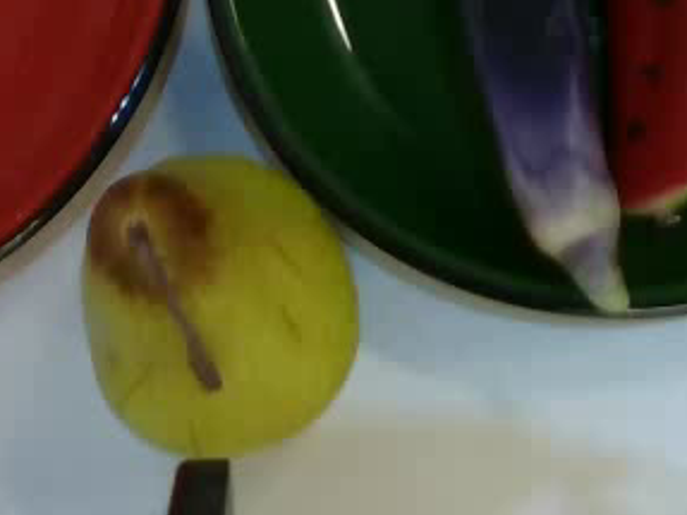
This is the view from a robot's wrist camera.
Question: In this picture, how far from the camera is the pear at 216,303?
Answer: It's about 33.4 centimeters away.

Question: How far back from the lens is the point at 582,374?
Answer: Maybe 40.2 centimeters.

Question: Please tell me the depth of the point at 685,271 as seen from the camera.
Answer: 37.2 centimeters from the camera.

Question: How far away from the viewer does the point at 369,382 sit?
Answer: It's about 40.9 centimeters away.

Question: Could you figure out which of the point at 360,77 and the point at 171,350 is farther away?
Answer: Farther: the point at 360,77

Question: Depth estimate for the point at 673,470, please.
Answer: Roughly 39.5 centimeters.

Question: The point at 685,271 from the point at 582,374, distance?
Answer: Best guess: 4.7 centimeters.

